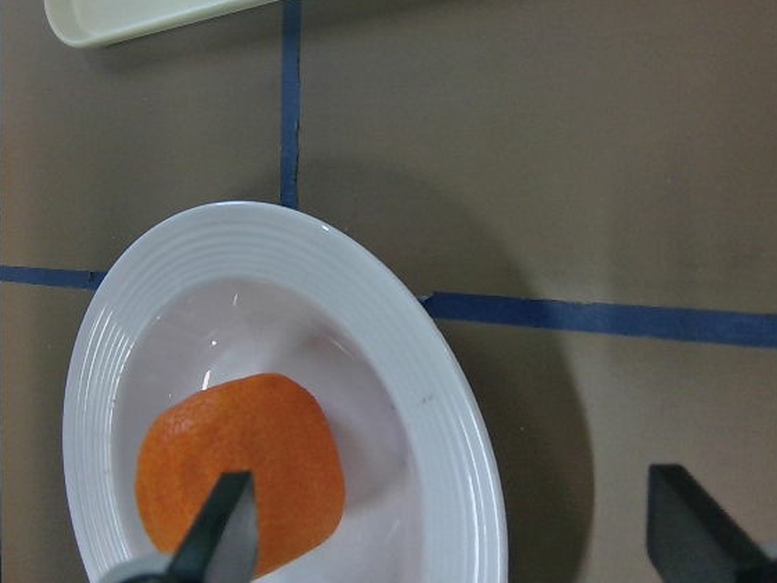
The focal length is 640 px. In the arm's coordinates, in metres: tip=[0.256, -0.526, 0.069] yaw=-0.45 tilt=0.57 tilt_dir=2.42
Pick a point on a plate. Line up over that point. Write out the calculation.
Plate: pixel (235, 290)
Where the gripper would land: (542, 429)
Offset right in the picture ≈ -0.117 m
Offset up in the picture ≈ 0.048 m
Picture right, in the arm's axes = (cos(yaw), sin(yaw)) = (cos(-0.45), sin(-0.45)) = (0.900, -0.435)
Picture up, in the arm's axes = (-sin(yaw), cos(yaw)) = (0.435, 0.900)
Move = offset right × picture right + offset up × picture up = -0.117 × (0.900, -0.435) + 0.048 × (0.435, 0.900) = (-0.084, 0.094) m
Target = tip + move = (0.256, -0.526) + (-0.084, 0.094) = (0.172, -0.432) m
Length of the move = √((-0.084)² + 0.094²) = 0.126 m
Lined up to begin with (within 0.02 m)? 0.126 ≥ 0.02, so no
